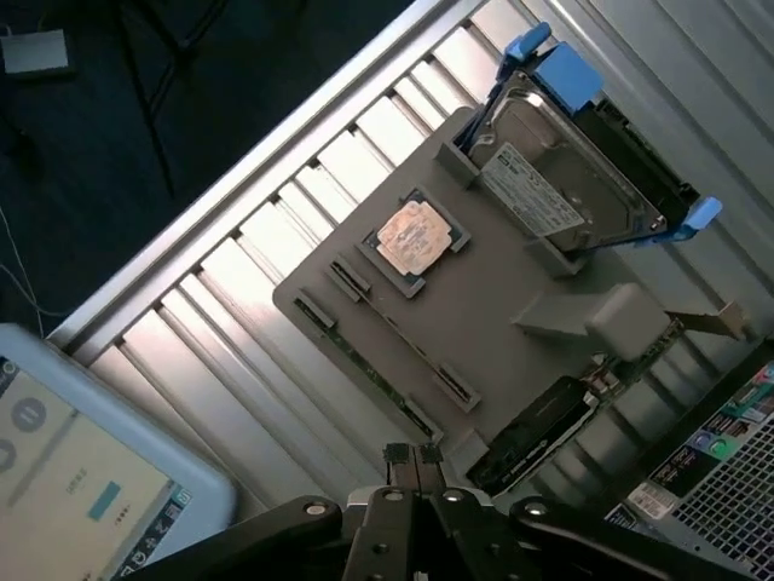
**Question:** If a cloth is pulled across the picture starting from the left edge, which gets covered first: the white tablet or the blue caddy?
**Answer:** the white tablet

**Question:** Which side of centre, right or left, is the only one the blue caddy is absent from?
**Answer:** left

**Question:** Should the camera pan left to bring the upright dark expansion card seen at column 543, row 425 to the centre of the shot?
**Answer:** no

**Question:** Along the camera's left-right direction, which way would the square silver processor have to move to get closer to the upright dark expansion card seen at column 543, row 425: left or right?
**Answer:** right

